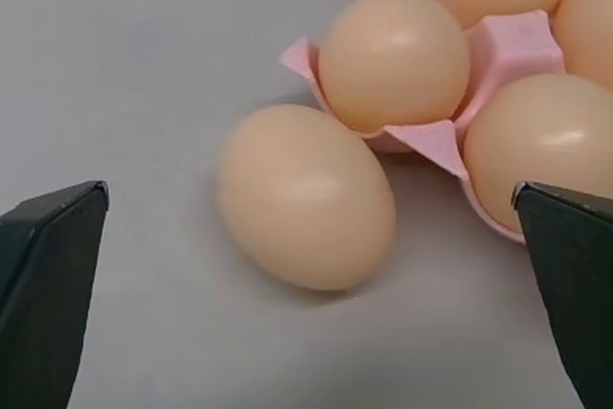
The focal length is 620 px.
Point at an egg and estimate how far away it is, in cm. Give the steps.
Location: (307, 206)
Edge pixels: (230, 138), (383, 261)
Apparent size = √((383 - 230)² + (261 - 138)²) = 196 px
Real size ≈ 4.4 cm
Depth = focal length · real size / apparent size = 620 · 4.4 / 196 = 13.9 cm
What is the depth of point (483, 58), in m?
0.16
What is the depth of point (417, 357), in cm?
14.1
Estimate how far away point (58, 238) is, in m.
0.08
